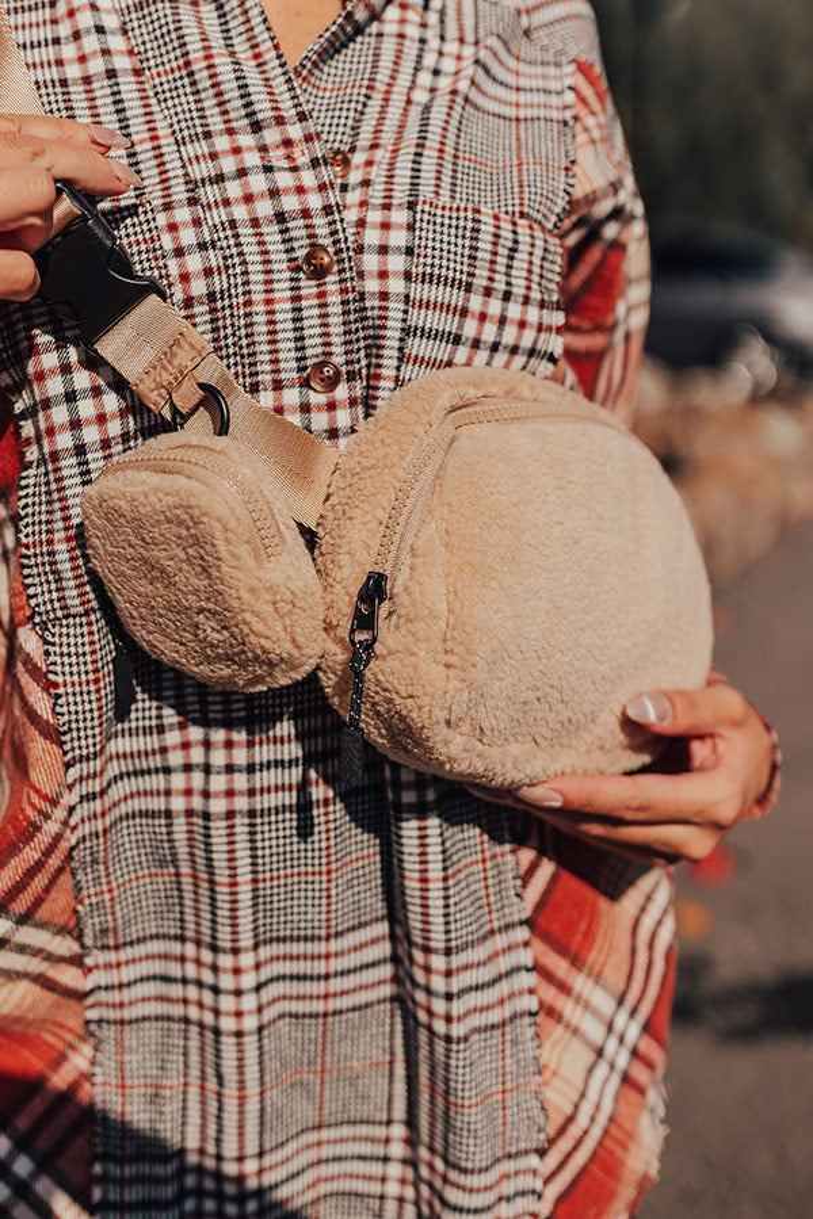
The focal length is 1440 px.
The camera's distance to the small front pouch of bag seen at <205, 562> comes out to 63.8 centimetres.
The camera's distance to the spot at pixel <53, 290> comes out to 65.3 centimetres.
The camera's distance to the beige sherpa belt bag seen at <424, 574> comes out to 65.1 centimetres.
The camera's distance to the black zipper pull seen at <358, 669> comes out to 65.9 centimetres.
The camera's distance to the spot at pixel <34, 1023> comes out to 74.1 centimetres.
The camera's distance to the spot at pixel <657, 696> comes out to 73.9 centimetres.
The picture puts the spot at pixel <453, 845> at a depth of 73.9 centimetres.
